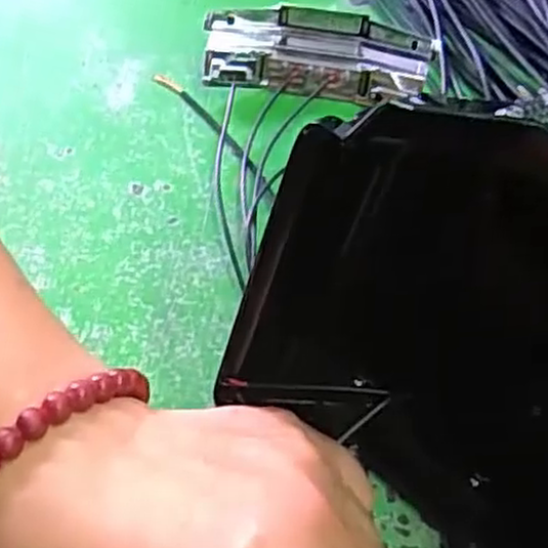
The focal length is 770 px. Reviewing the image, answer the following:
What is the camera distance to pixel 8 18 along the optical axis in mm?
386

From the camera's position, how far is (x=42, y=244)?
305mm

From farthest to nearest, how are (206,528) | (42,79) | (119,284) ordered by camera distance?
(42,79)
(119,284)
(206,528)

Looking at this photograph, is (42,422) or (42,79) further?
(42,79)

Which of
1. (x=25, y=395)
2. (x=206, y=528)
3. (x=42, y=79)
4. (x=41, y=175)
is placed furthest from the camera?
(x=42, y=79)

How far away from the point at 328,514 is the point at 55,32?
0.289m

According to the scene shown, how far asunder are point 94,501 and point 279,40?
229mm

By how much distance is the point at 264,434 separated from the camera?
0.210 meters

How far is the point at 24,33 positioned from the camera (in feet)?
1.245

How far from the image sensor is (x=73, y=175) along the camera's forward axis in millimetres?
323

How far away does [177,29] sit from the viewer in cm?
37.2

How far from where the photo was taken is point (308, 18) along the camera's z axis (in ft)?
1.136

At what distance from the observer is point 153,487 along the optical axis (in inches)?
7.50

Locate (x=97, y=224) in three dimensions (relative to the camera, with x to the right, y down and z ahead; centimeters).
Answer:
(-7.2, -2.0, 30.9)

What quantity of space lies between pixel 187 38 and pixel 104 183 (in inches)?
3.71

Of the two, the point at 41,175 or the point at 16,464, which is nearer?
the point at 16,464

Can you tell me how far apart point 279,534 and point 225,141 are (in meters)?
0.191

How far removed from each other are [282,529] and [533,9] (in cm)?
28.0

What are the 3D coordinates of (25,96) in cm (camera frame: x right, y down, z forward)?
(-11.7, -8.3, 35.2)

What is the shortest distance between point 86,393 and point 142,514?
3.8 cm

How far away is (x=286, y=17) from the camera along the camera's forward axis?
0.344 metres

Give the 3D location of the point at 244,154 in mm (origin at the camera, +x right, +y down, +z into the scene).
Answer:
(-13, -51, 326)

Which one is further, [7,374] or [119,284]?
[119,284]
